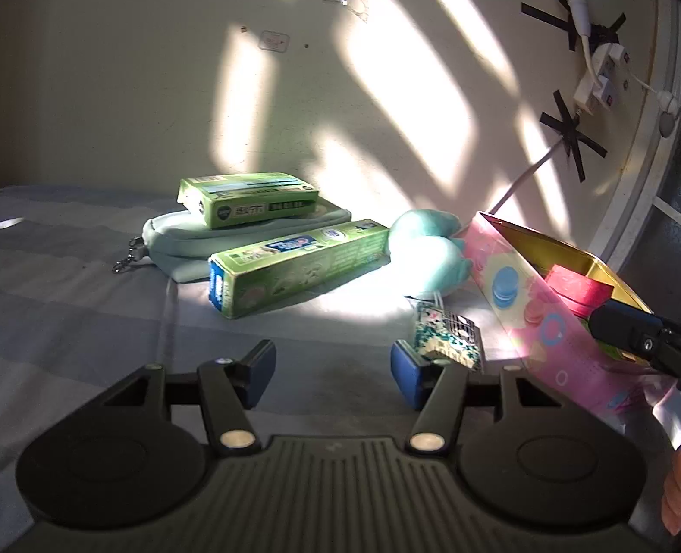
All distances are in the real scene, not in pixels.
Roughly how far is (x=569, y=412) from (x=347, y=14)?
1.337 feet

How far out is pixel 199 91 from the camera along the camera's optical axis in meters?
0.31

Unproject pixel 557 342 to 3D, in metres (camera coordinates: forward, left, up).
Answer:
(0.223, -0.184, -0.056)

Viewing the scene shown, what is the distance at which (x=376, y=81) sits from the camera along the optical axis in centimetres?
34.1

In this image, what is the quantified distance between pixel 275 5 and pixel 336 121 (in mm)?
168

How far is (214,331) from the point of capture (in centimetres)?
20.4

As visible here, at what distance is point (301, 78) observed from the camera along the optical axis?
0.32 meters

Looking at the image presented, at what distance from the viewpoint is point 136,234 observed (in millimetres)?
271

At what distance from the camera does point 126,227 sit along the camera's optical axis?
27.4 centimetres

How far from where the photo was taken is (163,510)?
3.7cm

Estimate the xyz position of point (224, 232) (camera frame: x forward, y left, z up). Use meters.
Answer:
(0.256, 0.097, 0.037)

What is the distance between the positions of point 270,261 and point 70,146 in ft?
1.17

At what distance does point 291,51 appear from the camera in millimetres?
301

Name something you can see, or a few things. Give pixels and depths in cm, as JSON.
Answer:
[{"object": "long green toothpaste box", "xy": [296, 266], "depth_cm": 24.5}, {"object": "pale blue pouch", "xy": [184, 240], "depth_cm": 23.0}, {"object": "teal plush toy", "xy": [430, 248], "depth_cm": 28.7}, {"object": "pink tin box", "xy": [534, 306], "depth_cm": 26.3}, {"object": "small floral tissue pack", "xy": [447, 335], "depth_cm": 22.9}, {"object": "smaller green box", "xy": [249, 200], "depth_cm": 27.0}]

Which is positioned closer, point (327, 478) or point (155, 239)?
point (327, 478)

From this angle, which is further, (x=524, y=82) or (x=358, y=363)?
(x=524, y=82)

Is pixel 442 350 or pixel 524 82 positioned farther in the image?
pixel 524 82

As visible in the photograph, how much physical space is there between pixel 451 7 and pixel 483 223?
296mm
